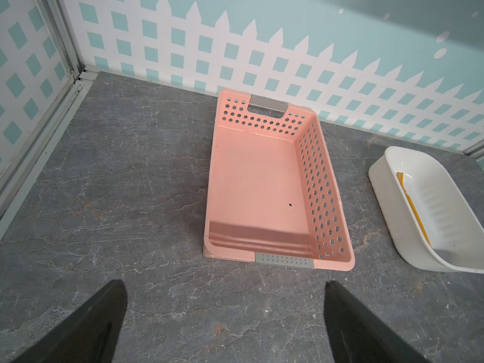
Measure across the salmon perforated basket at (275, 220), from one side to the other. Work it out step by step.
Physical size ≈ 22.2 cm
Edge pixels: (209, 173), (336, 184)
Apparent size = √((336 − 209)² + (184 − 173)²) = 127 px
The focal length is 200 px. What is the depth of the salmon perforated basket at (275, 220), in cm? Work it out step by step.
Depth = focal length × physical size ÷ apparent size = 200 × 22.2 ÷ 127 = 35.0 cm
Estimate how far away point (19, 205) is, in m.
0.298
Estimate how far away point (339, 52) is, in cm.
45.9
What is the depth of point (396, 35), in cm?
43.0
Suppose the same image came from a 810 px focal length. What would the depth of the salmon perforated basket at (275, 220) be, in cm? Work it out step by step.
Depth = focal length × physical size ÷ apparent size = 810 × 22.2 ÷ 127 = 141.6 cm
